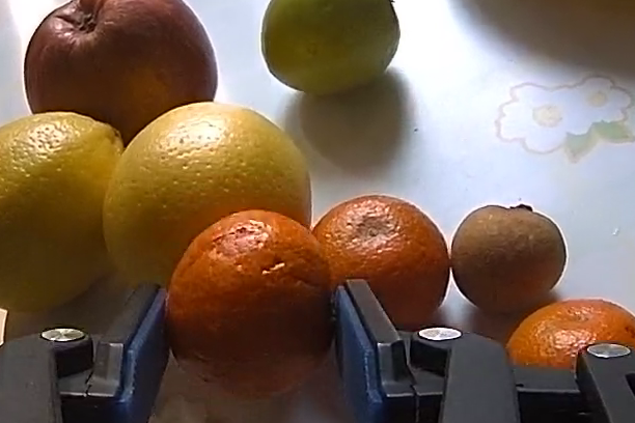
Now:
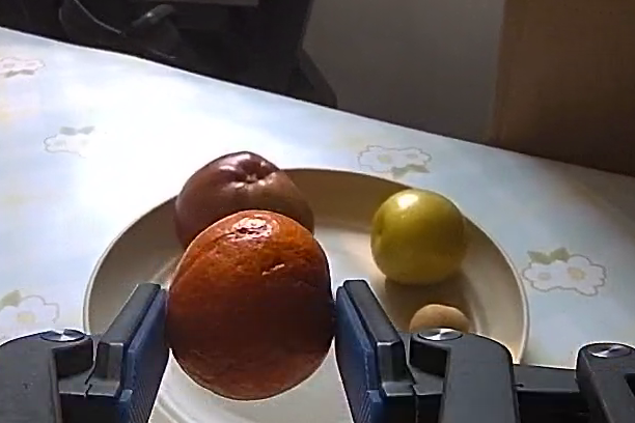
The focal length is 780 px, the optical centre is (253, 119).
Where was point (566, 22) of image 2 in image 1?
out of view
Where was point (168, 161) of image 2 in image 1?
out of view
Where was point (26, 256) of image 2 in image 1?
out of view
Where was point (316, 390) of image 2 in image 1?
out of view
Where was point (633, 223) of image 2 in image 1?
out of view
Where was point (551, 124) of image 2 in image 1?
out of view
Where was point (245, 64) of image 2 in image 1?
out of view
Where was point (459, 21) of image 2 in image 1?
out of view
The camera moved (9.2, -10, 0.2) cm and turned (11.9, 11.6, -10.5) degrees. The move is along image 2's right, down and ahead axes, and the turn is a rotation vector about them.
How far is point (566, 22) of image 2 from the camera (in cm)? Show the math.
Same point in image 1: out of view, so can't triangulate
Estimated depth ≈ 46.1 cm
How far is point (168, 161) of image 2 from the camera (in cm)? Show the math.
Same point in image 1: out of view, so can't triangulate
Estimated depth ≈ 47.7 cm
